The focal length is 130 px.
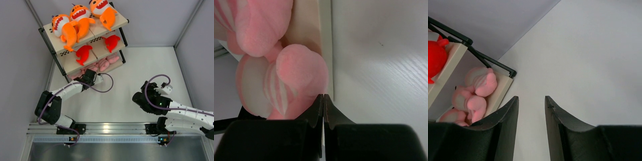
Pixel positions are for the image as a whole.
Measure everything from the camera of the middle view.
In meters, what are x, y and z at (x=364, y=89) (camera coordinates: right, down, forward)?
(0.061, 0.013, 0.190)

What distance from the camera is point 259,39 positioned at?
0.130 metres

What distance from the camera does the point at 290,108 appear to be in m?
0.147

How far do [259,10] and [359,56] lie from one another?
12.0 centimetres

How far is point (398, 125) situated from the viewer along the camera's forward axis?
0.033m

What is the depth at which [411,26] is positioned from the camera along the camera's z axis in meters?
0.118

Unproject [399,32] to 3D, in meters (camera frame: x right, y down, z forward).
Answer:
(0.074, -0.047, 0.126)

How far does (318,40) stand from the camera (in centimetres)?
16.1

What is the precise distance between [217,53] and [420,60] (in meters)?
0.635

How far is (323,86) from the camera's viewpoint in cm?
15.4

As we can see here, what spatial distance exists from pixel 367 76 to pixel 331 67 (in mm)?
52

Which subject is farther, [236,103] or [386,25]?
[236,103]

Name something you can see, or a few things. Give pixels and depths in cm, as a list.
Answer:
- pink plush [297, 67]: 13.3 cm

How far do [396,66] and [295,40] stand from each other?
0.135 meters

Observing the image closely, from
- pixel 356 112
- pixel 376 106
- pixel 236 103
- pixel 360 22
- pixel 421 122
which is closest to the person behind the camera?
pixel 360 22

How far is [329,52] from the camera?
176mm

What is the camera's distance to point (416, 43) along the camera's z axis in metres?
0.122

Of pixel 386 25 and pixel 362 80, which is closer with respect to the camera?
pixel 386 25
